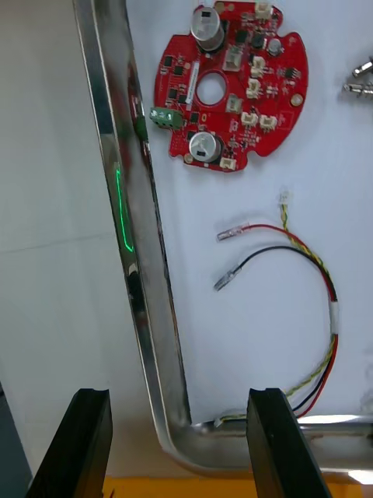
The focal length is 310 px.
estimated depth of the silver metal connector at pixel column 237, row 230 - 20.4 centimetres
